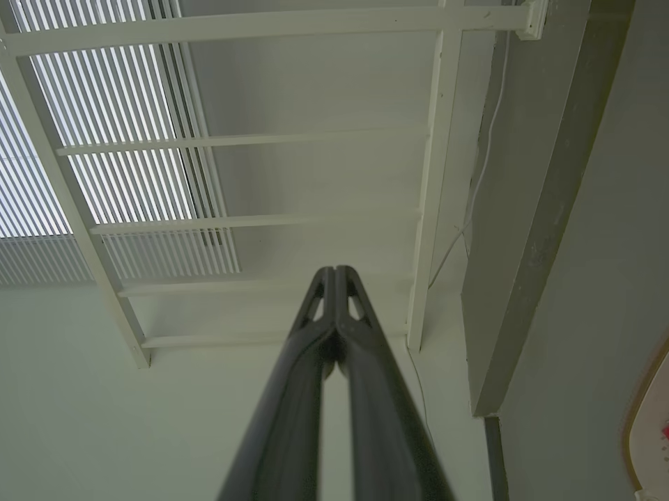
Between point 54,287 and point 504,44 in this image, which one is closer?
point 504,44

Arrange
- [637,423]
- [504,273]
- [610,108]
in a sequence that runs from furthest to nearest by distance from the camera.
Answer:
[504,273]
[610,108]
[637,423]

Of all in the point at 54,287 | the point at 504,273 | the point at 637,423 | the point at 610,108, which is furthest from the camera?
the point at 54,287

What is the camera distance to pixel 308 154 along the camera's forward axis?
0.967 m

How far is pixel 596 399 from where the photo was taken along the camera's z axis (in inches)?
24.20

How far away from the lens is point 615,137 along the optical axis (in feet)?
1.787

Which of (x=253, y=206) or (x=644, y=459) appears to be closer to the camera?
(x=644, y=459)

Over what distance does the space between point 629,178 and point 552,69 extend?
0.224 metres

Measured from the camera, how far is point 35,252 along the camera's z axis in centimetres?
112.5

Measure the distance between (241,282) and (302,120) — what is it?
1.628 ft

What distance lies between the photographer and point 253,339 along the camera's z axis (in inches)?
41.48

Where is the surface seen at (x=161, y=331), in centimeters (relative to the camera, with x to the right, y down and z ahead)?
(-55.3, 26.0, 107.6)

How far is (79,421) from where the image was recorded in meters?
1.012

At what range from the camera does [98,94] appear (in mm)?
772

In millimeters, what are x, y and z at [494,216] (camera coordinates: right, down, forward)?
(386, -82, 836)

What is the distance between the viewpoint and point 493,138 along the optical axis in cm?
81.6

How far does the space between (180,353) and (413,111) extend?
3.312ft

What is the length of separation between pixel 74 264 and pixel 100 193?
43.7 centimetres

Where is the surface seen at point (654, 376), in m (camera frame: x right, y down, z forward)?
(0.340, 0.135, 0.360)

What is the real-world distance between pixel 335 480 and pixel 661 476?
76.3cm

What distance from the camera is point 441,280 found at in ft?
3.555

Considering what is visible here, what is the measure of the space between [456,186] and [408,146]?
0.190 metres
